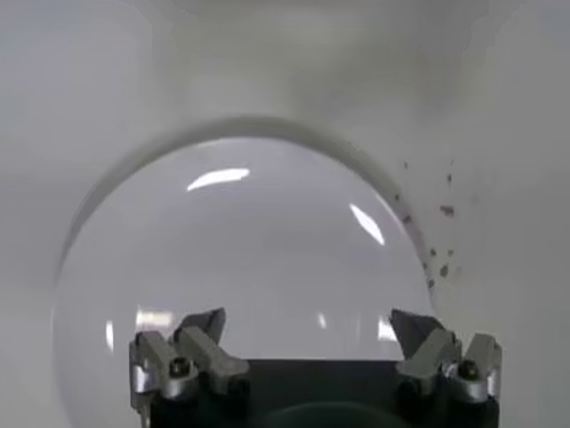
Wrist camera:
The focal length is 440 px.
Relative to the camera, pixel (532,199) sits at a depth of 41.6 cm.
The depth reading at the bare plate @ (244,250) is 38.2 cm.
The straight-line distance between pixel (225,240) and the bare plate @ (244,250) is 1.8 cm.
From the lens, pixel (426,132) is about 40.8 cm away.
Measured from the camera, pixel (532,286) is 41.4 cm away.
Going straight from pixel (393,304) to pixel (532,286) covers 14.0 cm.
